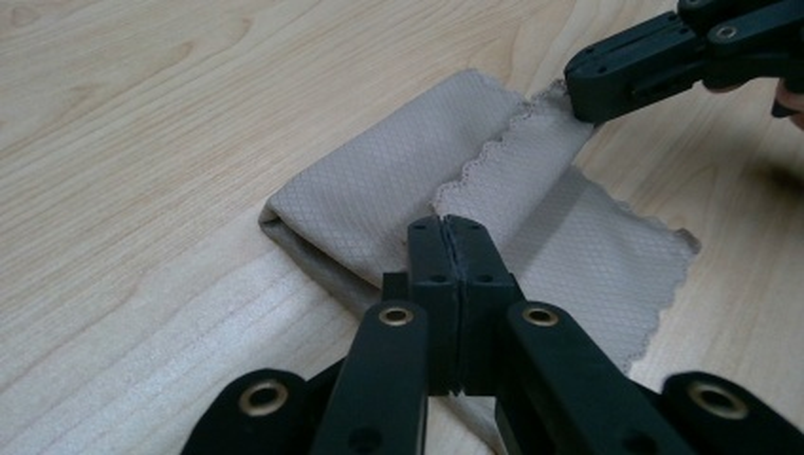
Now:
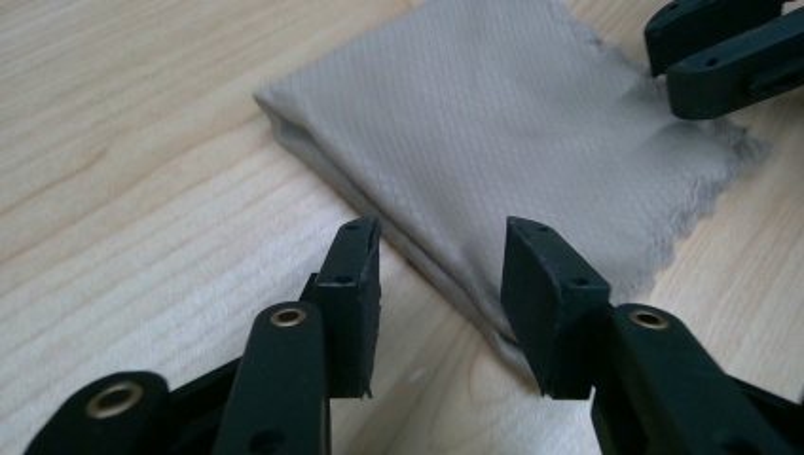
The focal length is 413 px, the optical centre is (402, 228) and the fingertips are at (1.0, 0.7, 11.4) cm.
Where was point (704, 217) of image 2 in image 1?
[664, 308]
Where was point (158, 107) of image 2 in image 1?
[184, 237]
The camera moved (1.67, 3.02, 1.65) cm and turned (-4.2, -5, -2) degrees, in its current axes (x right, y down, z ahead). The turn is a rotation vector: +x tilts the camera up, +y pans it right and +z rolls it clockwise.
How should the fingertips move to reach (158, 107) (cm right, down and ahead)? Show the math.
Same point in image 1: (184, 237)
Lens distortion: small
Without the rotation = (184, 237) rotated by (4.2, 5, 2) degrees = (228, 200)
Disparity in y = 200 - 107 = 93 px
Pixels from centre = 200 - 228 = -28 px
Depth = (focal length · move down - pixels from centre · move ahead) / disparity = (413 · 3.02 - (-28) · 1.65) / 93 = (1247.26 - (-46.2)) / 93 = 1293.46 / 93 = 13.9 cm
Right of the camera = (x - centre x) · depth / focal length = (158 - 402) · 13.9 / 413 = -8.2 cm
Down from the camera = (y - centre y) · depth / focal length = (107 - 228) · 13.9 / 413 = -4.1 cm
Offset = (right, down, depth) - fingertips = (-8.2, -4.1, 13.9) - (1.0, 0.7, 11.4) = (-9.2, -4.8, 2.5) cm
If I closed now, would that point be between the fingertips? no
